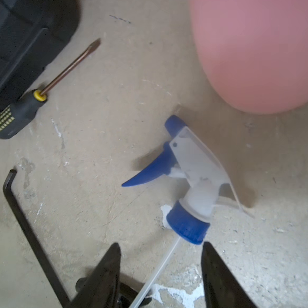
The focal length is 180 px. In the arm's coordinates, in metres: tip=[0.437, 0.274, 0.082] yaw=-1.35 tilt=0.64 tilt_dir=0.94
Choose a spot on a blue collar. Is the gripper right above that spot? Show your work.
Blue collar: pixel (187, 226)
Going straight down, the gripper lands at: (181, 229)
Error right in the picture: about 0.003 m
Error up in the picture: about 0.001 m
Picture right, in the arm's axes = (cos(yaw), sin(yaw)) = (cos(-1.35), sin(-1.35)) = (0.219, -0.976)
Picture up, in the arm's axes = (-sin(yaw), cos(yaw)) = (0.976, 0.219)
Move = error right * picture right + error up * picture up = 0.003 * (0.219, -0.976) + 0.001 * (0.976, 0.219) = (0.002, -0.003) m
New position = tip + move = (0.437, 0.274) + (0.002, -0.003) = (0.439, 0.271) m
Distance to move = sqrt(0.002^2 + (-0.003)^2) = 0.004 m
Lined up (within 0.02 m)? 0.004 < 0.02, so yes
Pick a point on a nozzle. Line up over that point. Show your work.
Nozzle: pixel (192, 171)
Going straight down, the gripper lands at: (181, 229)
Error right in the picture: about 0.004 m
Error up in the picture: about 0.037 m
Picture right, in the arm's axes = (cos(yaw), sin(yaw)) = (cos(-1.35), sin(-1.35)) = (0.219, -0.976)
Picture up, in the arm's axes = (-sin(yaw), cos(yaw)) = (0.976, 0.219)
Move = error right * picture right + error up * picture up = 0.004 * (0.219, -0.976) + 0.037 * (0.976, 0.219) = (0.037, 0.004) m
New position = tip + move = (0.437, 0.274) + (0.037, 0.004) = (0.474, 0.278) m
Distance to move = sqrt(0.037^2 + 0.004^2) = 0.037 m
Lined up before the move (within 0.02 m)? 0.037 >= 0.02, so no
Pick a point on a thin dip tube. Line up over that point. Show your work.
Thin dip tube: pixel (162, 265)
Going straight down, the gripper lands at: (181, 229)
Error right in the picture: about -0.029 m
Error up in the picture: about -0.048 m
Picture right, in the arm's axes = (cos(yaw), sin(yaw)) = (cos(-1.35), sin(-1.35)) = (0.219, -0.976)
Picture up, in the arm's axes = (-sin(yaw), cos(yaw)) = (0.976, 0.219)
Move = error right * picture right + error up * picture up = -0.029 * (0.219, -0.976) + (-0.048) * (0.976, 0.219) = (-0.053, 0.018) m
New position = tip + move = (0.437, 0.274) + (-0.053, 0.018) = (0.384, 0.292) m
Distance to move = sqrt((-0.053)^2 + 0.018^2) = 0.056 m
Lined up before the move (within 0.02 m)? 0.056 >= 0.02, so no
